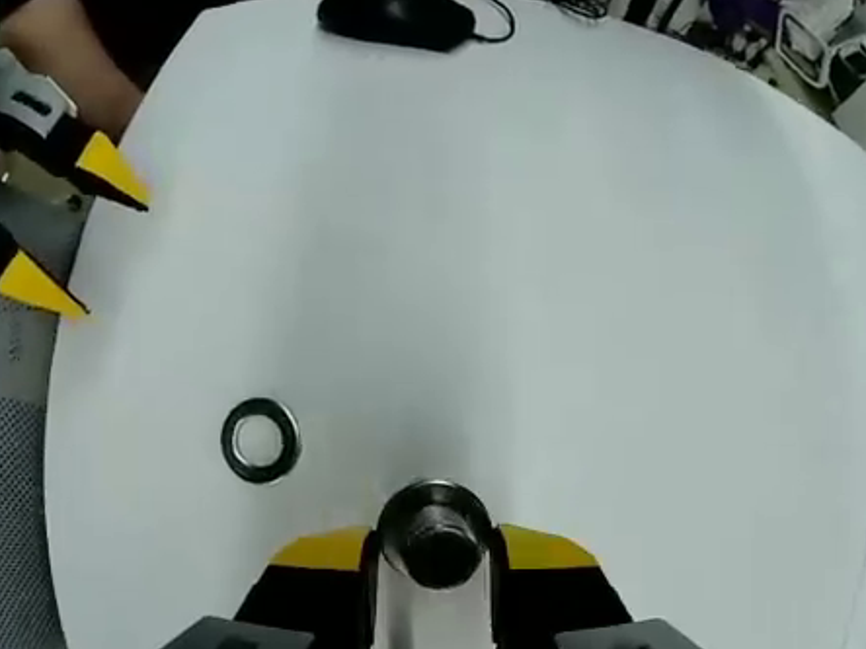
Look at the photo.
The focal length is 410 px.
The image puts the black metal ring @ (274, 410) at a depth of 0.16 meters.
